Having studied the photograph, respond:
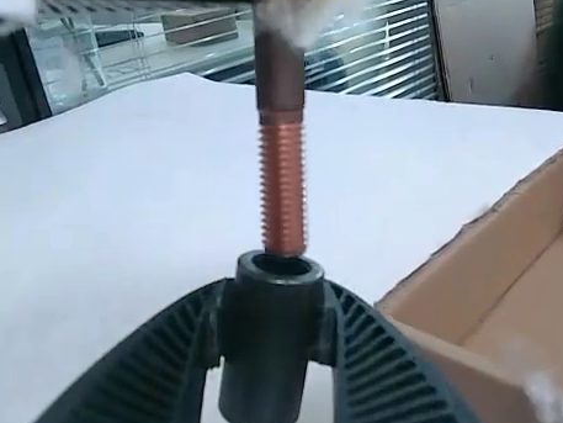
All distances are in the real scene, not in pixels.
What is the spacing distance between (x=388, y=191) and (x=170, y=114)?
292 mm

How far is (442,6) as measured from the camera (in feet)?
3.733

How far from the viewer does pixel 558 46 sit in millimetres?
1519

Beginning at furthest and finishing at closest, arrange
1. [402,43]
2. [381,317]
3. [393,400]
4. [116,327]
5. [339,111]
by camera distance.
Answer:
[402,43] > [339,111] > [116,327] > [381,317] > [393,400]

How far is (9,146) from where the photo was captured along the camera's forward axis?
545 mm

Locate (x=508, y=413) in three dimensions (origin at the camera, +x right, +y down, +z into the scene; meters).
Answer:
(0.056, 0.050, 0.137)

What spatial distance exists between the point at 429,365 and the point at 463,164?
0.272 m

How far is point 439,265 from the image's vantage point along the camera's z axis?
0.188 meters

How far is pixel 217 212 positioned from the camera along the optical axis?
33.7cm

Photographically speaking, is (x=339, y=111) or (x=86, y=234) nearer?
(x=86, y=234)

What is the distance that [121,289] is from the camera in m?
0.279

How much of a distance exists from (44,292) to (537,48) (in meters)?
1.484

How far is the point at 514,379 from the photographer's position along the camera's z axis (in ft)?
0.436

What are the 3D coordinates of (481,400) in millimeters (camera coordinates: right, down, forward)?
(51, 48, 142)

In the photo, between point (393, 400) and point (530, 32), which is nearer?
point (393, 400)

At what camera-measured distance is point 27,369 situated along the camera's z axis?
0.771 ft

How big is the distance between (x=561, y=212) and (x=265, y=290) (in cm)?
19.9

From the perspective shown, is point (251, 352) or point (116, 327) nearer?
point (251, 352)

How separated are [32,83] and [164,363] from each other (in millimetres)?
621

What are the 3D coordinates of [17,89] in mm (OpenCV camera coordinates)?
(-294, -136, 626)

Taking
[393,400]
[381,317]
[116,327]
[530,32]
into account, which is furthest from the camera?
[530,32]

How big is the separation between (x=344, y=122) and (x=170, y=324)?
0.364 metres

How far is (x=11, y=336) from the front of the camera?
0.848 ft
